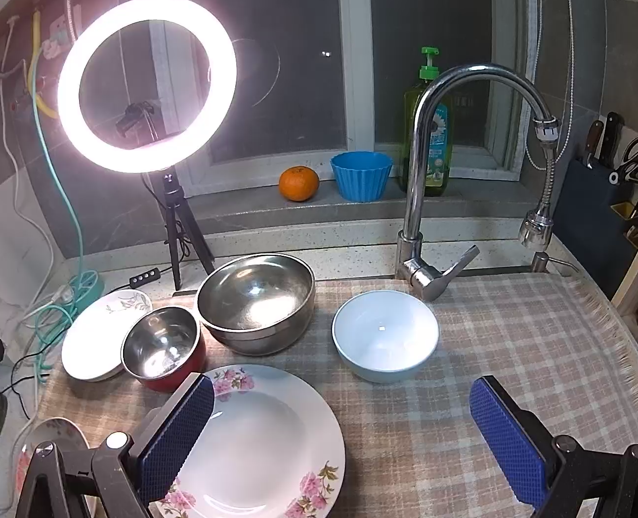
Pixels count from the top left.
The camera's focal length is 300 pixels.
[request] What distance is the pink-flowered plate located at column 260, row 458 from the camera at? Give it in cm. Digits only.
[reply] 25
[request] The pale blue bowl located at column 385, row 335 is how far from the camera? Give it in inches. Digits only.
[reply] 13
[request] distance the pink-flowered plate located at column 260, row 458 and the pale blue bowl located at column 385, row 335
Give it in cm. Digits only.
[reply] 19
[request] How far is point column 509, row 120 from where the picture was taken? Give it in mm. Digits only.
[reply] 587
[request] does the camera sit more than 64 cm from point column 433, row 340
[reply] no
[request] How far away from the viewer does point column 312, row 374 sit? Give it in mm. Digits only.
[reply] 333
